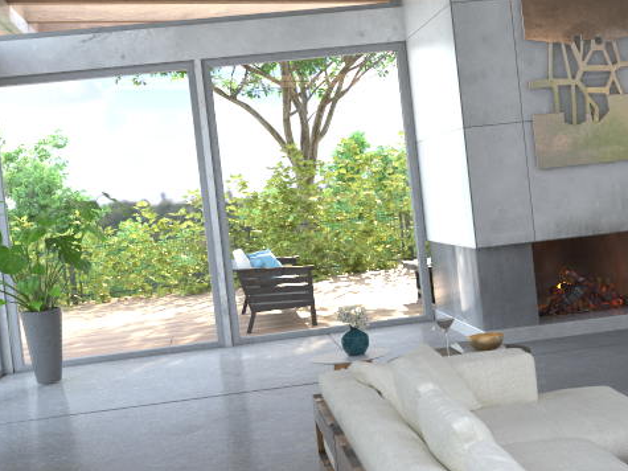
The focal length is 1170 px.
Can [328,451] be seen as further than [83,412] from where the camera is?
No

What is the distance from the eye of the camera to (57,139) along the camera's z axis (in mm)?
10887

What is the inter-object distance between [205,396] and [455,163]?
2.82 meters

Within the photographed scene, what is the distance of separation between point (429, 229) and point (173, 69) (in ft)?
9.19

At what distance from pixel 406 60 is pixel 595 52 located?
2478mm

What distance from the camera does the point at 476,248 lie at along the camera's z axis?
357 inches

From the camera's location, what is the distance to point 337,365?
559 centimetres

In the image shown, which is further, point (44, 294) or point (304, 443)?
point (44, 294)

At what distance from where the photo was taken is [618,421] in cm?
462

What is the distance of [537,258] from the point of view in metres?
11.2

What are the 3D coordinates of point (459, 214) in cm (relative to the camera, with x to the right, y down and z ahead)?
(119, -17, 954)

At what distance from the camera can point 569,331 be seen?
9.15m

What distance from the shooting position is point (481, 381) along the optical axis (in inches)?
206

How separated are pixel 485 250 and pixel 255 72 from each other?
3106mm

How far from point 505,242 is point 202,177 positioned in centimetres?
321

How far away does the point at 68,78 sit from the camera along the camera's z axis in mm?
10842

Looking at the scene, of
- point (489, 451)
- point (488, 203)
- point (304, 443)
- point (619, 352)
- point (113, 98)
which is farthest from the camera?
point (113, 98)

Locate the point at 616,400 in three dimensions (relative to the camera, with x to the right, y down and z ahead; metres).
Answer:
(1.30, 0.71, 4.99)

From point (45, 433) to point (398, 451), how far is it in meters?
4.53

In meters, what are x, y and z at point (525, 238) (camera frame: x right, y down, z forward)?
(1.65, 0.03, 9.09)

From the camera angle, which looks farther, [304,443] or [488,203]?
[488,203]

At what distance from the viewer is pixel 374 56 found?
438 inches

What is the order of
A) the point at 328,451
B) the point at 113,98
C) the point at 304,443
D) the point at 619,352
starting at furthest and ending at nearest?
the point at 113,98
the point at 619,352
the point at 304,443
the point at 328,451
